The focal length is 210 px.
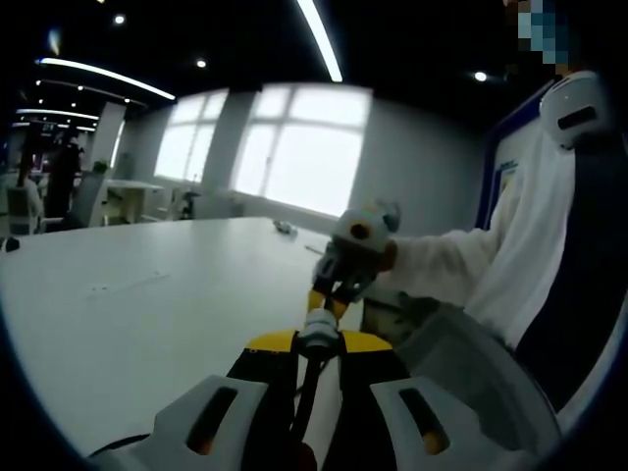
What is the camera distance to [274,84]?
2.43m

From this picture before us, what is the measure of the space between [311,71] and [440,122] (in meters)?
1.86

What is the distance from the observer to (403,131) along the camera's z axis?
2094 millimetres

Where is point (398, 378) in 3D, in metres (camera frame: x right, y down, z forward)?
(0.031, 0.054, 0.061)

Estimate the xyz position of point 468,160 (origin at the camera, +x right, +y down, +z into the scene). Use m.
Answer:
(1.850, -0.931, 1.911)

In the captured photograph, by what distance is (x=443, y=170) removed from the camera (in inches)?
79.83

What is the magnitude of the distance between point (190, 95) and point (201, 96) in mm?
382

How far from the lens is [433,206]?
2113 millimetres

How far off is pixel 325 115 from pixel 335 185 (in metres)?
0.96

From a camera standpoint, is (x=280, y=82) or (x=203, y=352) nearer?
(x=203, y=352)

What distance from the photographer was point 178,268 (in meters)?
0.57

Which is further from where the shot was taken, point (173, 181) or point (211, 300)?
point (173, 181)

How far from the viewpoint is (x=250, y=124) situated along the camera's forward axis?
2.59m

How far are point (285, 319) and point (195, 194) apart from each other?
2.83m

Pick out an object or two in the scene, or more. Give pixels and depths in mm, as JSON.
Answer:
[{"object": "gland", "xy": [320, 330], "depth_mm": 99}]

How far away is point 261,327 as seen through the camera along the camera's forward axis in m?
0.45

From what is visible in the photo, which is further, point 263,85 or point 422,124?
point 263,85

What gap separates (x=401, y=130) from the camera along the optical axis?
2099 mm
